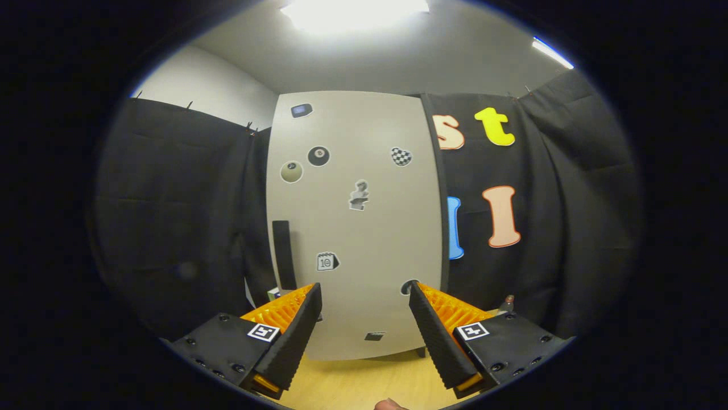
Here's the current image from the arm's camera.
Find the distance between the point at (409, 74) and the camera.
47.2in.

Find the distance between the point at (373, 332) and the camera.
11.4in.

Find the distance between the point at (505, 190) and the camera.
24.0in.

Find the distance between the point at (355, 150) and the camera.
12.2in.

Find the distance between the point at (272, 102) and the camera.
55.1in.

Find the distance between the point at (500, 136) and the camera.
24.2in.

